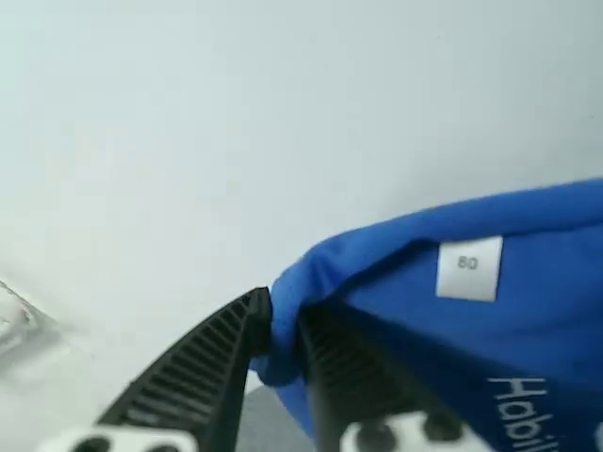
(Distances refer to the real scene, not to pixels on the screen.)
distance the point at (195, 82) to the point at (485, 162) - 31.1 cm.
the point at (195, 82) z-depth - 40.2 cm.
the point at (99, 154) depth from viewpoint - 42.9 cm.
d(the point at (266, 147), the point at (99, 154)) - 16.7 cm.
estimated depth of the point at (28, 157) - 42.7 cm.
